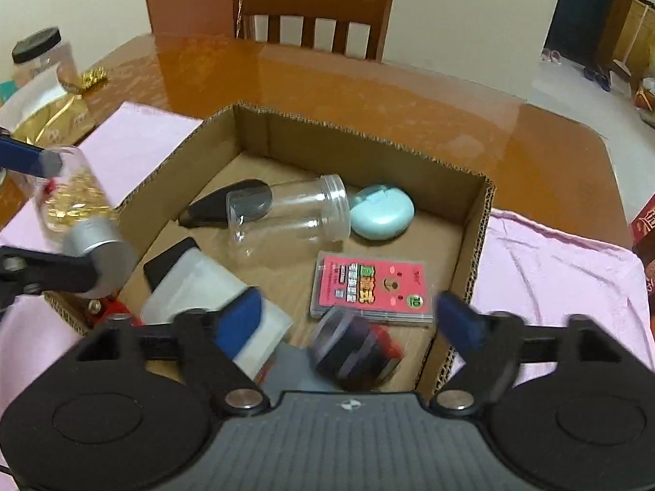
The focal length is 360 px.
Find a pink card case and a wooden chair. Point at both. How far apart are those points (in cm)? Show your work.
Pink card case: pixel (373, 289), depth: about 25.0 cm
Wooden chair: pixel (315, 3), depth: about 69.9 cm
Difference in the image plane: about 53.2 cm
Depth difference = 69.9 - 25.0 = 44.9 cm
Straight-line distance = sqrt(difference in the image plane^2 + depth difference^2) = sqrt(53.2^2 + 44.9^2) = 69.6 cm
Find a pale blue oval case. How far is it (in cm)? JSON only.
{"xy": [382, 212], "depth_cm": 29.1}
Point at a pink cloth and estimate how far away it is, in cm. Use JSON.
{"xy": [555, 267], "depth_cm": 29.6}
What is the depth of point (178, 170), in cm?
28.1
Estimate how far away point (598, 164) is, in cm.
41.6
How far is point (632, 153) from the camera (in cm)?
178.7
